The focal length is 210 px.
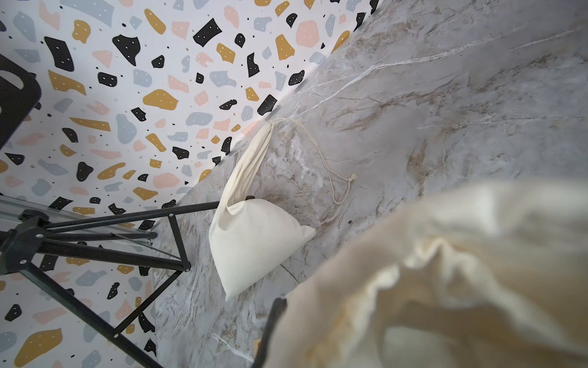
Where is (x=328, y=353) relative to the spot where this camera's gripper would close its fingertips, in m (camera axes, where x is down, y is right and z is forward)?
(0.094, 0.036, 0.100)

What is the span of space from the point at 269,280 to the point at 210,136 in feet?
1.163

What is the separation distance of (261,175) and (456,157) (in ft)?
1.130

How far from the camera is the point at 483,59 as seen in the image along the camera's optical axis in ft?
1.038

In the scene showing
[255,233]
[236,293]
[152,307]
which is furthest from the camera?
[152,307]

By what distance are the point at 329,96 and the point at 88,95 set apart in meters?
0.455

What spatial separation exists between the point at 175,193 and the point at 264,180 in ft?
0.959

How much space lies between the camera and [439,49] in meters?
0.359

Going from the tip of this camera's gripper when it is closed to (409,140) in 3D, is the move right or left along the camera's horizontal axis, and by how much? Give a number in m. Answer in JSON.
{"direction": "right", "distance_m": 0.190}

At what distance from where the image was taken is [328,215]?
350 mm

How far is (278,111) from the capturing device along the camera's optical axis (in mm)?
513

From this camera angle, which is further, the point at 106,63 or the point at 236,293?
the point at 106,63

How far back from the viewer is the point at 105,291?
0.496 m

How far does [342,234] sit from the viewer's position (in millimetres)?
328

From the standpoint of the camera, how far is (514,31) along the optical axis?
12.17 inches

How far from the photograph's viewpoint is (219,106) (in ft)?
1.573

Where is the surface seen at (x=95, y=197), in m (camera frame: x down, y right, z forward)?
(0.013, -0.462, 0.488)

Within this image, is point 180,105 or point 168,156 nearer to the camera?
point 180,105

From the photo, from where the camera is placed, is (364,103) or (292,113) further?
(292,113)

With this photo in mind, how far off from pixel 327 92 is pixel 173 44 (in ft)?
1.011

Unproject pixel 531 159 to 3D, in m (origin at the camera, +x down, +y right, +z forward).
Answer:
(-0.036, 0.291, 0.249)

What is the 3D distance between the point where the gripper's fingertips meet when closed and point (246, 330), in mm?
315

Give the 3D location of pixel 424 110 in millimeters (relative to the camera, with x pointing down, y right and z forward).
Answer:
(-122, 217, 332)

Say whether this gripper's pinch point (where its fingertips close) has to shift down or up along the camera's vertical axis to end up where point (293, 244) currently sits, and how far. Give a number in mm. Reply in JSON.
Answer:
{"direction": "down", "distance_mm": 27}

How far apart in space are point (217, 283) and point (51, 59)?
0.444 m

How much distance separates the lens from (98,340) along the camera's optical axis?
0.435m

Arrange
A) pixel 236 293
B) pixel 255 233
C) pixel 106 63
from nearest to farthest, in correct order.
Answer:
pixel 255 233
pixel 236 293
pixel 106 63
